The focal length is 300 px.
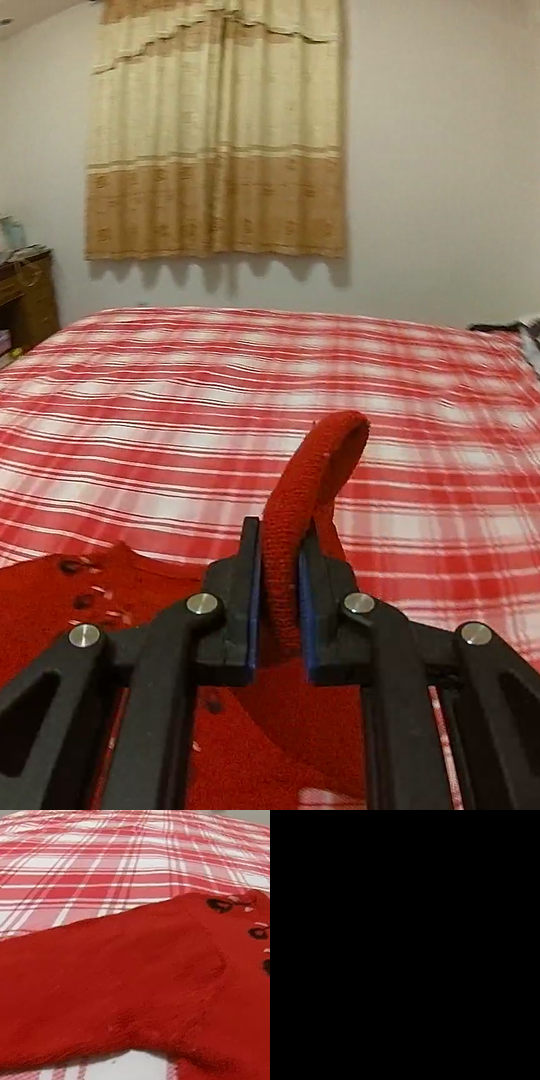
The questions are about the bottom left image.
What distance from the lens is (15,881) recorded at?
1.208 feet

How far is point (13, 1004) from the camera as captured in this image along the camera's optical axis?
7.16 inches

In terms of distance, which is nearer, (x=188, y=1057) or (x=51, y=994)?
(x=188, y=1057)

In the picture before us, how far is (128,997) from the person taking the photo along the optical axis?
0.623 ft

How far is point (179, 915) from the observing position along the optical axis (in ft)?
0.946

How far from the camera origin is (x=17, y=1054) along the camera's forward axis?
0.150m

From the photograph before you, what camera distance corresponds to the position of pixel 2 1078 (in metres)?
0.139

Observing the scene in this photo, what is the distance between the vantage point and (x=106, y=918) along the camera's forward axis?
284mm

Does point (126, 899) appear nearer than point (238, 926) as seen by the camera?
No

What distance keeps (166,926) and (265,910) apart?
0.452 feet

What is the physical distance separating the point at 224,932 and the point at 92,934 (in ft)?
0.395

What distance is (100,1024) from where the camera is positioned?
0.559 ft

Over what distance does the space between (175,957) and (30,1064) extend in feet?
0.438

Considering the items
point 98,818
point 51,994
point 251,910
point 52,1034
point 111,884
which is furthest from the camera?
point 98,818

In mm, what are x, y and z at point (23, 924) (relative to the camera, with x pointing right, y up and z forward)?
(-110, 24, 279)

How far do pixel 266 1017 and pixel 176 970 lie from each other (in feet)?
0.238

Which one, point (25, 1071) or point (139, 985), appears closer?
point (25, 1071)

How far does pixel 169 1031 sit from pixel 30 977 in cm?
10.8

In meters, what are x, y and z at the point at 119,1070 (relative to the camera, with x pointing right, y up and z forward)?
(-0.009, -0.068, 0.150)

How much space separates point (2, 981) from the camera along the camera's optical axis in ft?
0.656

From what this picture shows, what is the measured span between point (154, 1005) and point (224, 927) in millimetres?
134

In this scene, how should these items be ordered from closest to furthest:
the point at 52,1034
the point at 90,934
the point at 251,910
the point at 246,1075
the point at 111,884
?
the point at 246,1075 → the point at 52,1034 → the point at 90,934 → the point at 251,910 → the point at 111,884

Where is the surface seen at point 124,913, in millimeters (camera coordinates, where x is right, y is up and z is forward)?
(-10, 31, 293)
